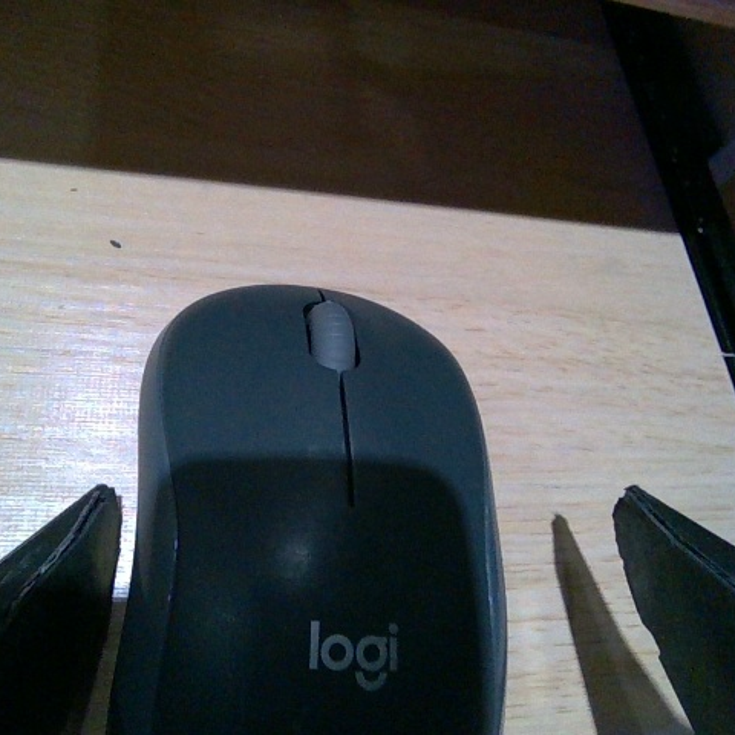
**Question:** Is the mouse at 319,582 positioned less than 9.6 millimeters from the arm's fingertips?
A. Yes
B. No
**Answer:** B.

